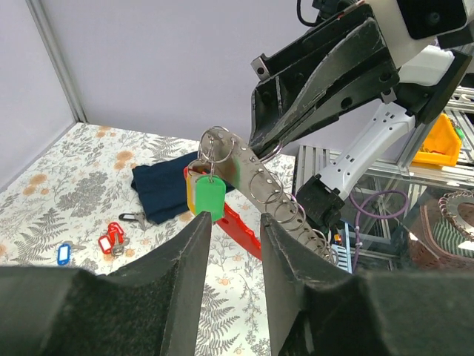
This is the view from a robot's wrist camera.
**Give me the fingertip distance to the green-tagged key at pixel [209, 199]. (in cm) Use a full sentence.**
The separation between the fingertips and the green-tagged key at pixel [209, 199] measures 5.8 cm.

